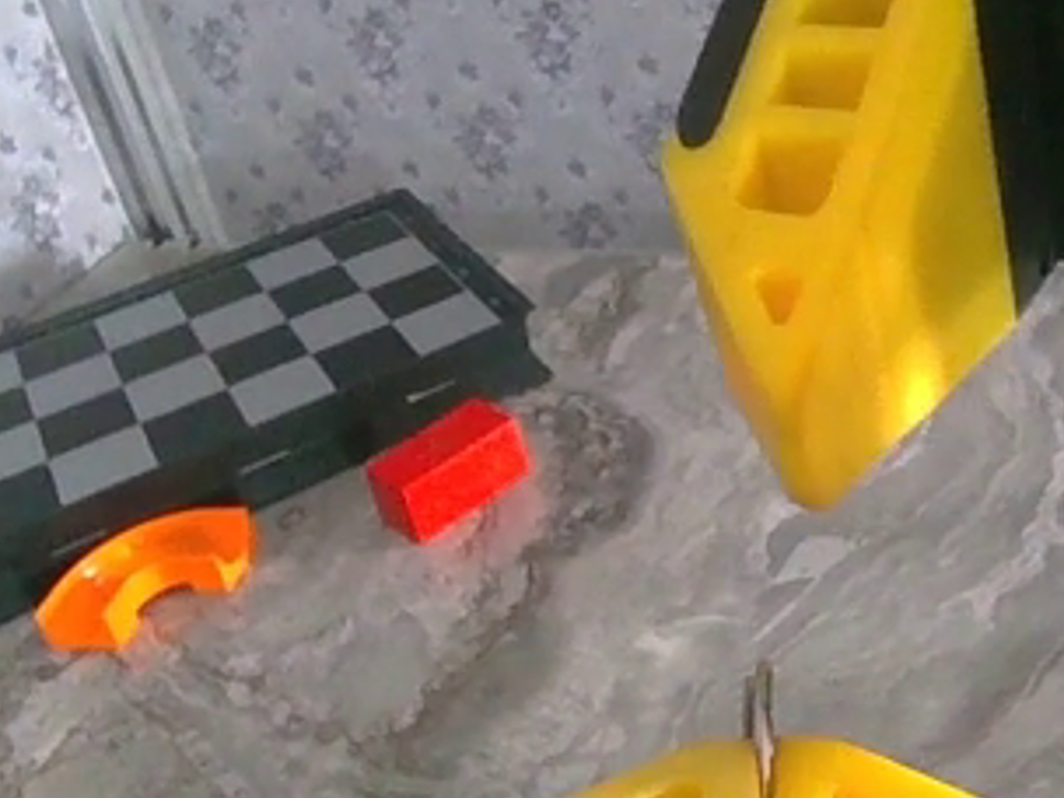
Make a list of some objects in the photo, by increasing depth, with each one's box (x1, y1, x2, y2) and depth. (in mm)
- orange arch block: [35, 508, 256, 651], 546 mm
- red block: [368, 402, 532, 542], 577 mm

